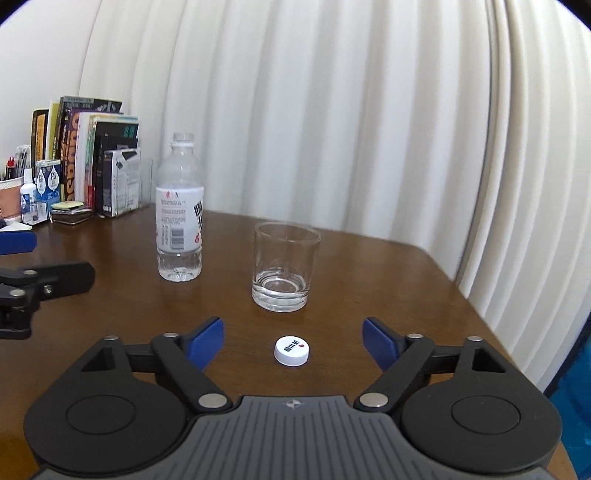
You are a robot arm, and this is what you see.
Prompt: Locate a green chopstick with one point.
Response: I can't see the green chopstick here.

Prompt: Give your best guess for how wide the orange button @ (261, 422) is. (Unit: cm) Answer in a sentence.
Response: I can't tell, because I don't see any orange button.

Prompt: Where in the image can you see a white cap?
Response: (291, 350)

